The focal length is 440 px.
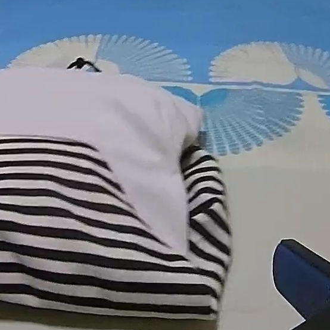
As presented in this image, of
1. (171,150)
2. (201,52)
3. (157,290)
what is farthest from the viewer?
(201,52)

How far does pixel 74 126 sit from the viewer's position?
1.279 ft

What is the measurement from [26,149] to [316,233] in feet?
0.878

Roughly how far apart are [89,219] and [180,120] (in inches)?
5.85

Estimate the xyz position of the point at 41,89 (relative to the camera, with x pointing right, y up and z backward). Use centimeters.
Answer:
(-12.4, 7.5, -43.3)

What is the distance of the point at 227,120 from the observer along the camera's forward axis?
0.533 m

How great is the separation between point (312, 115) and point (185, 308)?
0.337 meters

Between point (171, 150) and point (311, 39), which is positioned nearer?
point (171, 150)

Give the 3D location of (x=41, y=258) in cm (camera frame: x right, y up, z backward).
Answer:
(-8.5, -6.6, -30.0)

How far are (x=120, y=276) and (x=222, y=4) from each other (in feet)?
2.274

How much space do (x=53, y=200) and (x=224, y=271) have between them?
0.148m

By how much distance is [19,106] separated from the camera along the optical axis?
1.352 ft

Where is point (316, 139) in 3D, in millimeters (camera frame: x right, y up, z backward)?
(179, 28, -508)

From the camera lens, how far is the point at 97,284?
0.985ft

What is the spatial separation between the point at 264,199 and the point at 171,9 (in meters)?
0.518

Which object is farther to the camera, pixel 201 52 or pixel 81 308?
pixel 201 52

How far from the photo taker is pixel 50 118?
15.60 inches

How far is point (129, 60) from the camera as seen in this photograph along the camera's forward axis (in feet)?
2.140

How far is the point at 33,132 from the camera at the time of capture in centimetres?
38.0

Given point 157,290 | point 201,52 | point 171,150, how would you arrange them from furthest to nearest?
point 201,52 → point 171,150 → point 157,290

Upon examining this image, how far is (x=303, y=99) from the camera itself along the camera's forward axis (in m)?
0.576

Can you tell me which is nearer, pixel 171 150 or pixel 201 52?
pixel 171 150

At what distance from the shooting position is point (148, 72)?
0.621m
